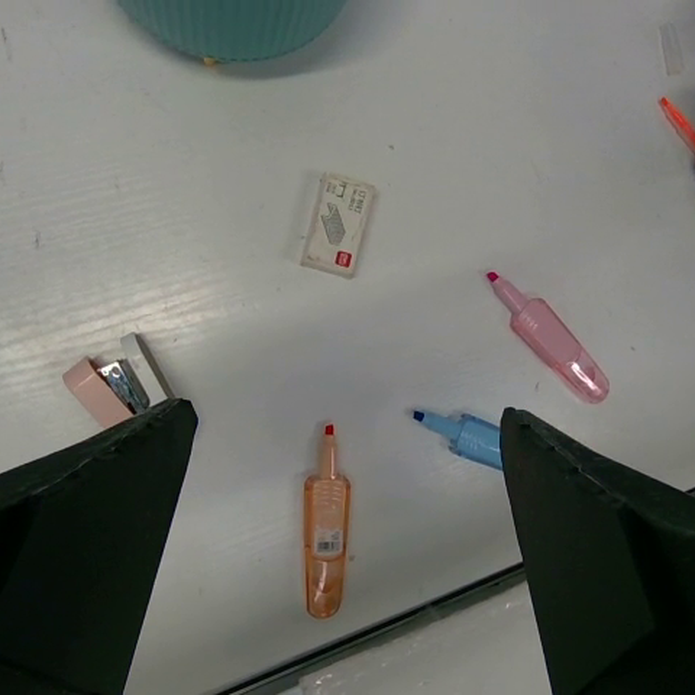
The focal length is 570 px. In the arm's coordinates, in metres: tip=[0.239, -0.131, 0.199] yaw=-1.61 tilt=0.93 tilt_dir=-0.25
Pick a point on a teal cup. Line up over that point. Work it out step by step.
Teal cup: at (213, 29)
Spot straight below the gripper: (270, 386)
Error right in the picture ≈ -0.035 m
Error up in the picture ≈ 0.170 m
Picture right, in the arm's axes = (cos(yaw), sin(yaw)) = (cos(-1.61), sin(-1.61)) = (-0.039, -0.999)
Picture up, in the arm's axes = (-sin(yaw), cos(yaw)) = (0.999, -0.039)
Move = error right × picture right + error up × picture up = -0.035 × (-0.039, -0.999) + 0.170 × (0.999, -0.039) = (0.171, 0.028) m
New position = tip + move = (0.239, -0.131) + (0.171, 0.028) = (0.410, -0.103) m
Distance to move = √(0.171² + 0.028²) = 0.173 m
Lined up to begin with (within 0.02 m)? 0.173 ≥ 0.02, so no
